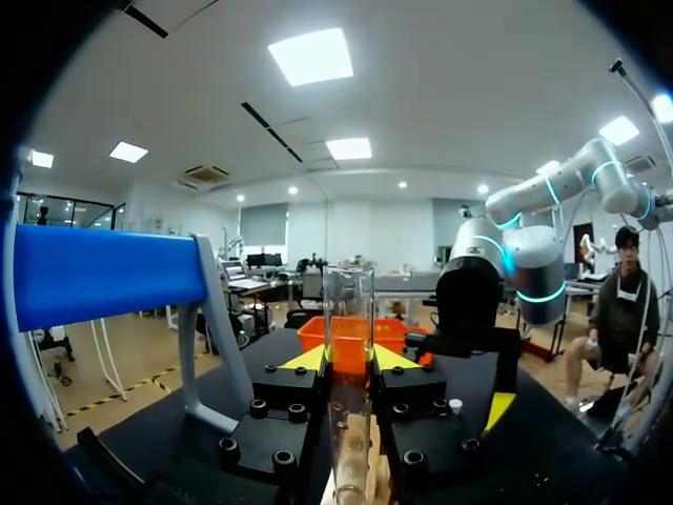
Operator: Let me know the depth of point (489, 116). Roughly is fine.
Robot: It's about 1.76 m away.
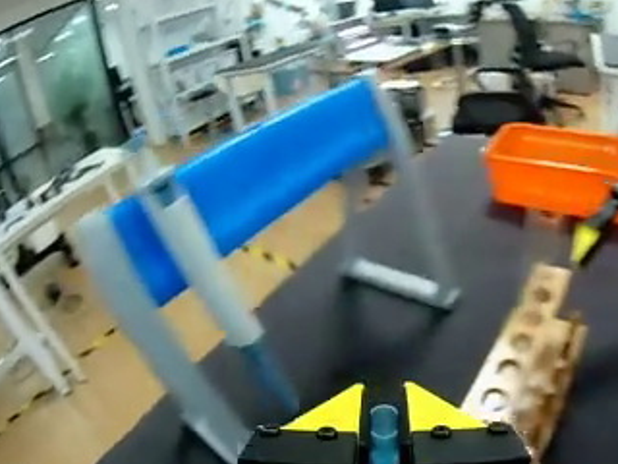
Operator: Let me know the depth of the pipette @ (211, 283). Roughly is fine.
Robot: It's about 0.24 m away.
